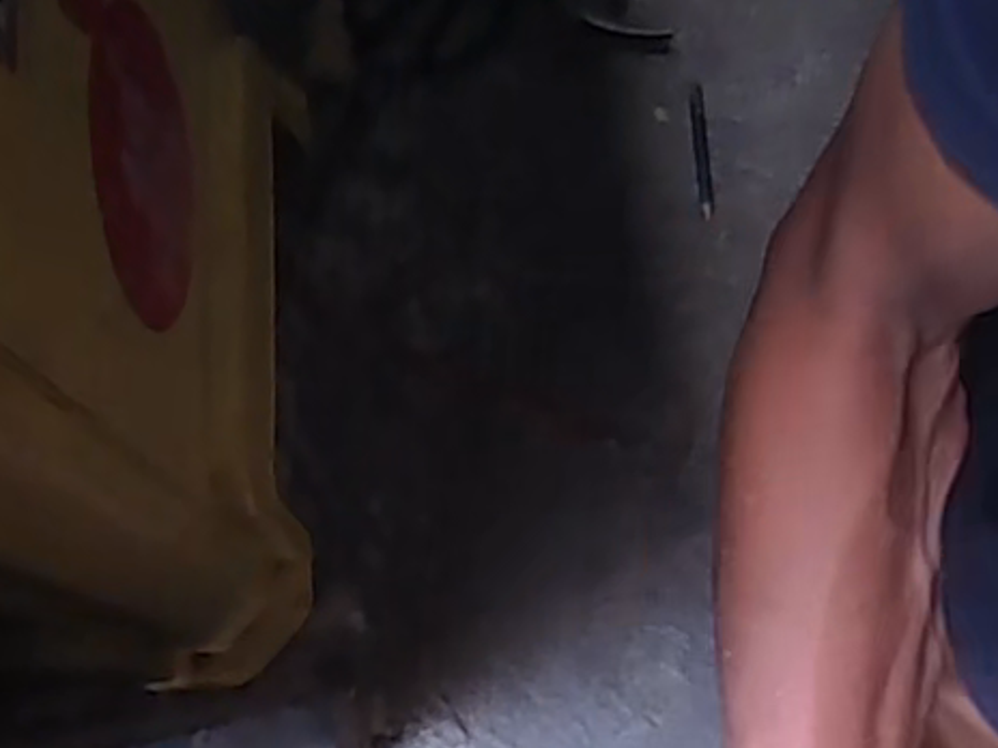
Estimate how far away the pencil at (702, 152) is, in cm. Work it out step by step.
Edges: (694, 83), (708, 221)
True size parallel to the image plane ~ 8.3 cm
Apparent size = sqrt((708 - 694)**2 + (221 - 83)**2) = 139 px
Focal length ~ 1210 px
Depth = focal length * true size / apparent size = 1210 * 8.3 / 139 = 72.3 cm
